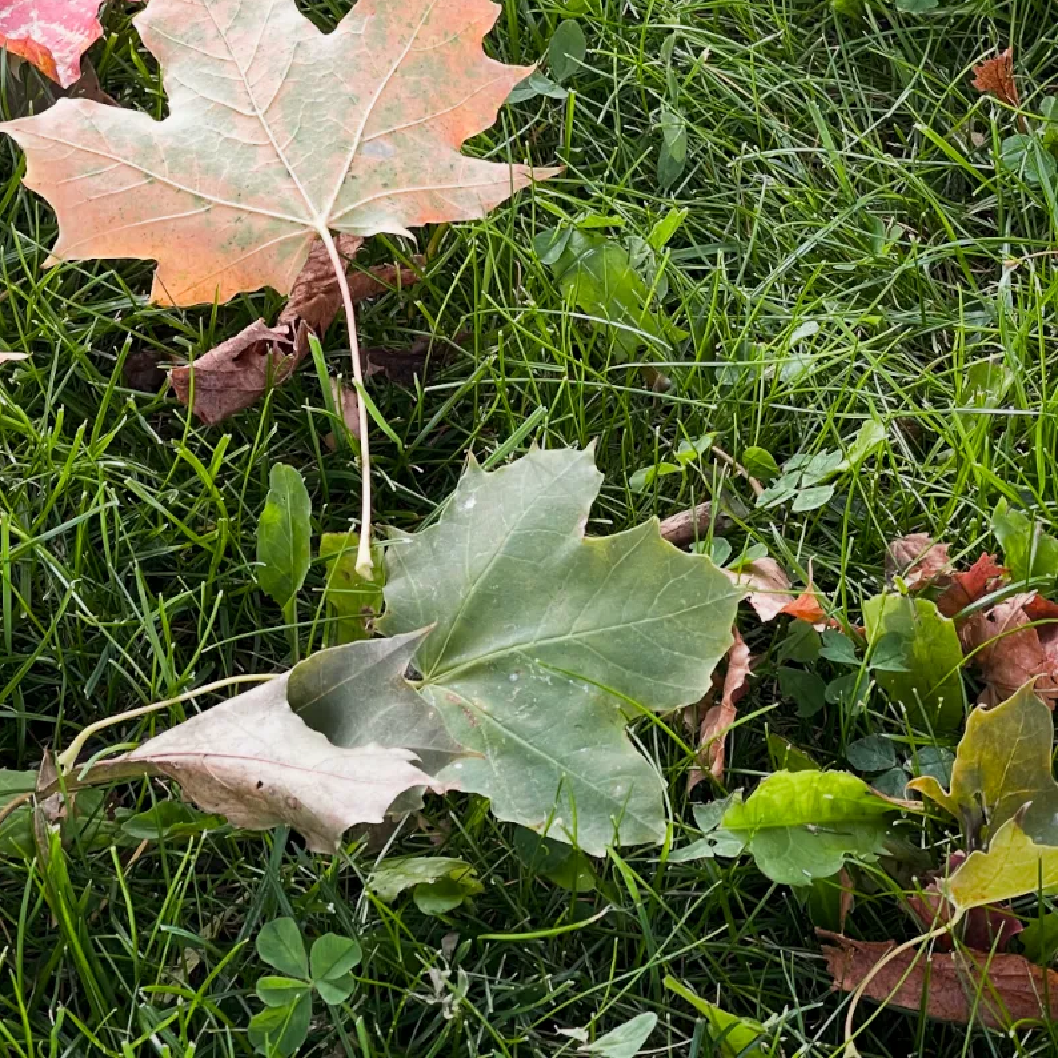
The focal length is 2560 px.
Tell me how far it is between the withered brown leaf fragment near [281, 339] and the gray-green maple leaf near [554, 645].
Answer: around 10.8cm
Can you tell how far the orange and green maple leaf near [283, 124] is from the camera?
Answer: around 57.2cm
